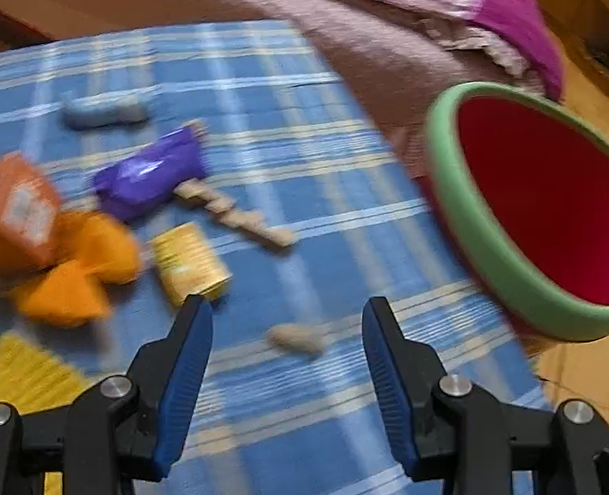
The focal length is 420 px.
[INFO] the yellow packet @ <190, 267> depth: 0.21 meters
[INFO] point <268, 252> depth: 0.24 meters
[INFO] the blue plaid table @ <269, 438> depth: 0.18 meters
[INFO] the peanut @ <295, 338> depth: 0.21 meters
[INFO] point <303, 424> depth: 0.19 meters
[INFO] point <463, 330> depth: 0.24 meters
